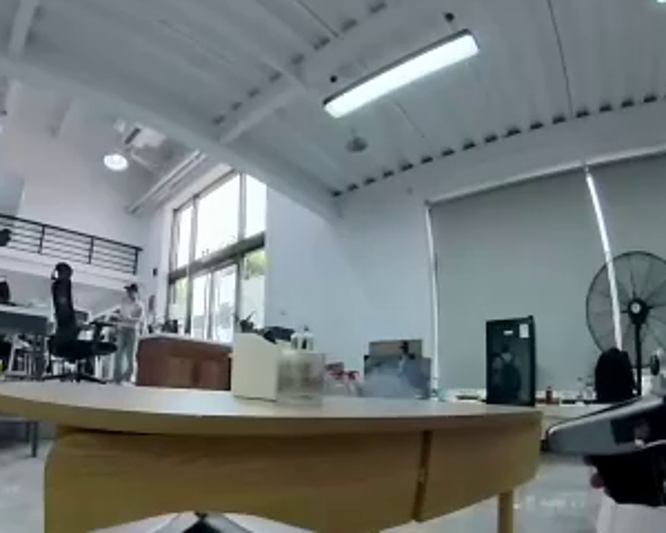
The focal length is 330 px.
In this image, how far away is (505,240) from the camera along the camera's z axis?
12.329 ft

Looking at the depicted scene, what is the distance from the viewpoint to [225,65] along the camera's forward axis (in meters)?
2.60

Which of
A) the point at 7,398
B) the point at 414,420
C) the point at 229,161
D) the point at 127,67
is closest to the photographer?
the point at 7,398

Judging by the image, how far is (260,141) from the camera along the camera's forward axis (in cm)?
358.9

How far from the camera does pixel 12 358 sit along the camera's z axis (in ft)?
8.95

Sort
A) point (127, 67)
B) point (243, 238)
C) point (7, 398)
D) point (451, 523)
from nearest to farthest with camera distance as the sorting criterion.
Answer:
point (7, 398) → point (451, 523) → point (127, 67) → point (243, 238)

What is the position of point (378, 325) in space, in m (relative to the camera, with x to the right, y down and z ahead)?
(0.543, 0.666, 4.049)

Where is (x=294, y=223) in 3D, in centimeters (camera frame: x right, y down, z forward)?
(-56.1, -66.0, 521.6)

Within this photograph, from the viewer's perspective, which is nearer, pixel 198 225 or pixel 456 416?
pixel 456 416

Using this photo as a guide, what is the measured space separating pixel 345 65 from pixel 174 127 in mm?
1525

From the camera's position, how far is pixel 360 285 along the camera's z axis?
14.201 ft

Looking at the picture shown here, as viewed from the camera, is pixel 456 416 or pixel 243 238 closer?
pixel 456 416

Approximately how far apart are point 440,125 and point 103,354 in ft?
13.02

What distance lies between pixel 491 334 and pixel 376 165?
2.29 meters

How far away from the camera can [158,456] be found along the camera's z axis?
0.633 ft

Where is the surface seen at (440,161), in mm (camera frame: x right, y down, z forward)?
(1250, -1204, 4107)

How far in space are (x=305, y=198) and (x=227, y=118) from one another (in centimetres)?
142.2

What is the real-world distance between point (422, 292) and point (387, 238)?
2.615 feet

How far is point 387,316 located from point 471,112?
226.3 centimetres

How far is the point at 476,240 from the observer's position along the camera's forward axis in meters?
3.92

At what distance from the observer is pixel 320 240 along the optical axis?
4.85 meters

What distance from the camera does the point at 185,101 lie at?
2.86 m

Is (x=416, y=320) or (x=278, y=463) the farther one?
(x=416, y=320)
